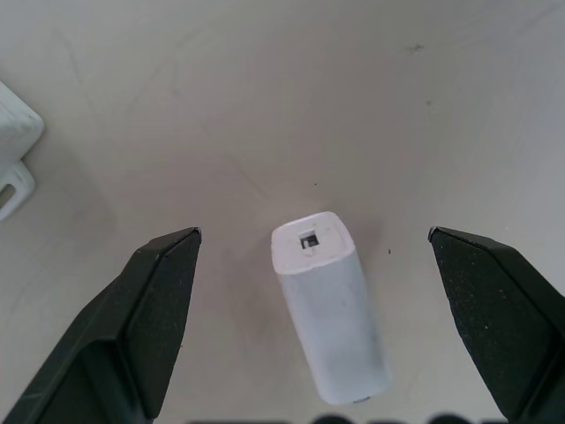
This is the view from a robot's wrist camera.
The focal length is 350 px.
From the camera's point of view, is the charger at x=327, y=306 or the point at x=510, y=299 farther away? The charger at x=327, y=306.
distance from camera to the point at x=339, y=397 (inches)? Around 4.1 in.
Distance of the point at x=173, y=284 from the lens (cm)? Around 8.0 cm.
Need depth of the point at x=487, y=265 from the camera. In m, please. Around 0.076 m.
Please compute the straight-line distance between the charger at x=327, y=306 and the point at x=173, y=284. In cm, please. Around 4.2 cm.
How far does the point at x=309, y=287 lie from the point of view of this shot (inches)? Around 3.7 in.
